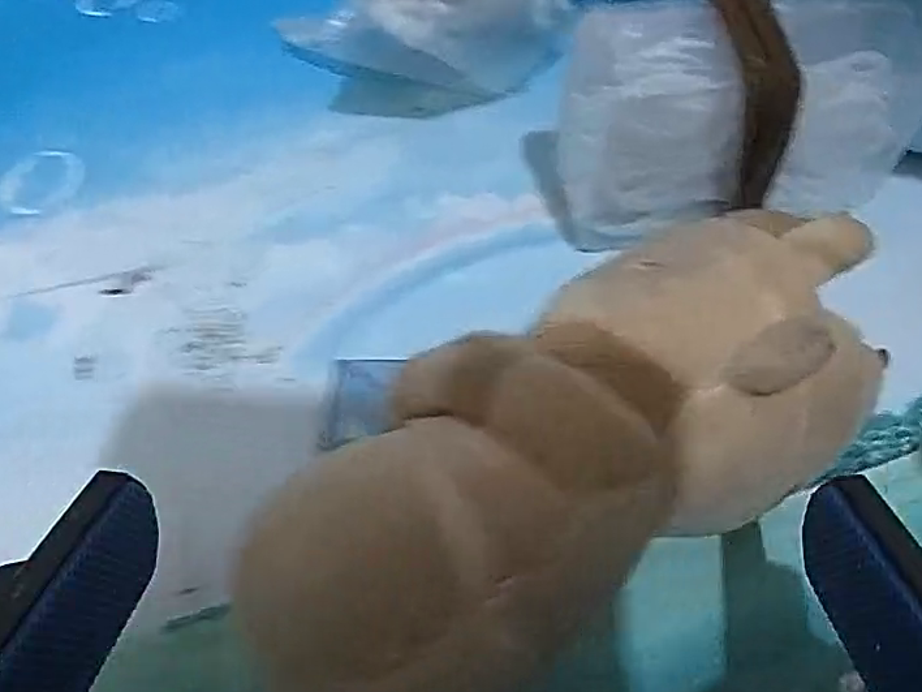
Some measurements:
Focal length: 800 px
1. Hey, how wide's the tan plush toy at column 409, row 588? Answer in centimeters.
about 3.7 centimeters
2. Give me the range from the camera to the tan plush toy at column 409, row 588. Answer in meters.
about 0.089 meters
